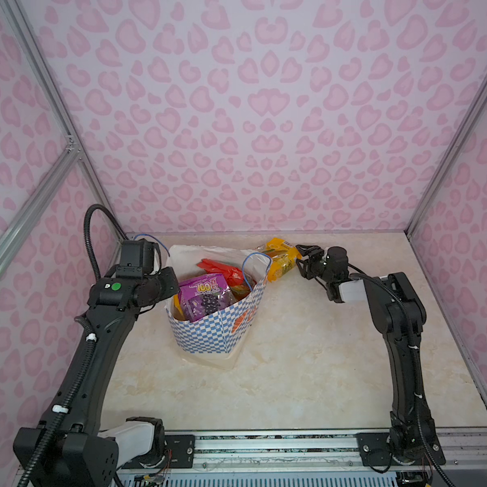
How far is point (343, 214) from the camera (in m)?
1.211
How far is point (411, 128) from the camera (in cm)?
94.2
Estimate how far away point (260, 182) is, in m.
1.087
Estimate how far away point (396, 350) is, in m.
0.647
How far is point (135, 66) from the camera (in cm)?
80.7
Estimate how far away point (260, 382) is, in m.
0.862
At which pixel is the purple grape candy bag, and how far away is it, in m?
(201, 297), 0.779 m
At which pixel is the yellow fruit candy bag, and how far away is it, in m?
(178, 311), 0.823 m
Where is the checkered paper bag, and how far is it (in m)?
(221, 338), 0.751 m
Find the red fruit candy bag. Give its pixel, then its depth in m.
(235, 276), 0.862 m
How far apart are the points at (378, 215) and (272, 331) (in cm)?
65.7
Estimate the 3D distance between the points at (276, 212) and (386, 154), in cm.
42.7
